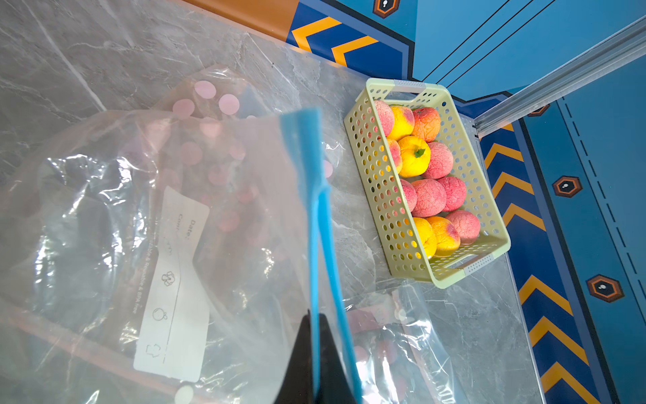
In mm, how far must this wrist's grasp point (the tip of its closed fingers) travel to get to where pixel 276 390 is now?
224

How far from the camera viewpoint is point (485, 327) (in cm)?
42.2

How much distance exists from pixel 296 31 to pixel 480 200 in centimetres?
44.4

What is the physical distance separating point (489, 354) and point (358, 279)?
0.976 feet

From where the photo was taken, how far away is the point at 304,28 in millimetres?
410

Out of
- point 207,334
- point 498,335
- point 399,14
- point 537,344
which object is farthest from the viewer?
point 537,344

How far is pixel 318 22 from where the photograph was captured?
40.2 centimetres

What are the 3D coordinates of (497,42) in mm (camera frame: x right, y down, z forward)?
(359, -288, 447)

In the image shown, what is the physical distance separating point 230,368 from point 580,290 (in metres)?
0.673

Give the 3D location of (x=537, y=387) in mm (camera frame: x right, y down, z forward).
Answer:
(427, 342, 436)

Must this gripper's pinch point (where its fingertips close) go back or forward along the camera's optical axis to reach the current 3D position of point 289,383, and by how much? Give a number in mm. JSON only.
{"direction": "back", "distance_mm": 33}

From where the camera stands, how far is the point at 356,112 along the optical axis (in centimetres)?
37.8

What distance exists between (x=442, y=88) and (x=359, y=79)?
15.9 centimetres

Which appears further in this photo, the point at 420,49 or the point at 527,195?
the point at 527,195

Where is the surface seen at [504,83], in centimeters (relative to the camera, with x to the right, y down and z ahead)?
(45.5, -25.8, 54.5)

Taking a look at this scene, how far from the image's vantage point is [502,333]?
43.6cm

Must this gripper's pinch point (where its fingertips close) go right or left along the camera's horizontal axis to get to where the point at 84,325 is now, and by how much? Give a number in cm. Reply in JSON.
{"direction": "left", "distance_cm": 21.1}

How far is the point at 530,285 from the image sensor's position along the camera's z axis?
53.7 cm

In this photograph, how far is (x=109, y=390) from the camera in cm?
20.1

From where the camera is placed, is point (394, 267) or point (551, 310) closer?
point (394, 267)

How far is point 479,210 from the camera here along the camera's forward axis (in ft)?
1.360

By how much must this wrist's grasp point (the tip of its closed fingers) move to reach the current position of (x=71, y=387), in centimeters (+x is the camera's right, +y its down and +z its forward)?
(-20.9, 10.1, 9.7)

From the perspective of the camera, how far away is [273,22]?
0.401m

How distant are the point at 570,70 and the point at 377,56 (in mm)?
425

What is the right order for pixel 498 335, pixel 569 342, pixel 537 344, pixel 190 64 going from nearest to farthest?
pixel 190 64, pixel 498 335, pixel 569 342, pixel 537 344

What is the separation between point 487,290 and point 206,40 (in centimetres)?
64.9
